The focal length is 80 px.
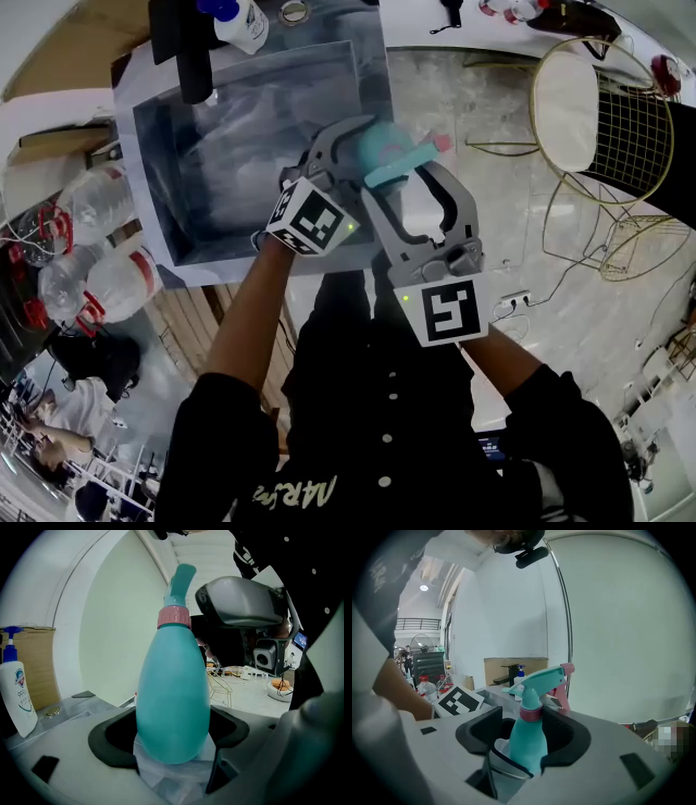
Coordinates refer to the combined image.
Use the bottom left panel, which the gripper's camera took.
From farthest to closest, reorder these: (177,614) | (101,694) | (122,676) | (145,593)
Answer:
(145,593) > (122,676) > (101,694) > (177,614)

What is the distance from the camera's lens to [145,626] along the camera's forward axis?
85.1 cm

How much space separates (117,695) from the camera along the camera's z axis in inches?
21.60

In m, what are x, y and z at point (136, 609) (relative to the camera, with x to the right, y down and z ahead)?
(-0.359, -0.568, 0.666)

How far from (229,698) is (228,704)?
29.3cm

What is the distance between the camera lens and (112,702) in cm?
50.7

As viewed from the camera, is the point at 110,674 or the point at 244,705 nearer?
the point at 110,674

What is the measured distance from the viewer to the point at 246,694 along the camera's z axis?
1.861 m

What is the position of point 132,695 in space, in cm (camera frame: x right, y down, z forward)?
(-38.9, 28.7, 70.6)

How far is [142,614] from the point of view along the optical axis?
2.546ft

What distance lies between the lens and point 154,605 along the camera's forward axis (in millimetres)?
987

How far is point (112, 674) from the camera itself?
0.510 metres

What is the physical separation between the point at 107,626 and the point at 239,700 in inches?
107.50

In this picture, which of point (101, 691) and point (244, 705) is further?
point (244, 705)

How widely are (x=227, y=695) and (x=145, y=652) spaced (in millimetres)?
2253

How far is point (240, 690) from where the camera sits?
2.089 m

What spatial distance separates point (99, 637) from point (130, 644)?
28.8cm

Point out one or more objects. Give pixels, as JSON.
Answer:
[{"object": "spray bottle", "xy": [173, 686]}]
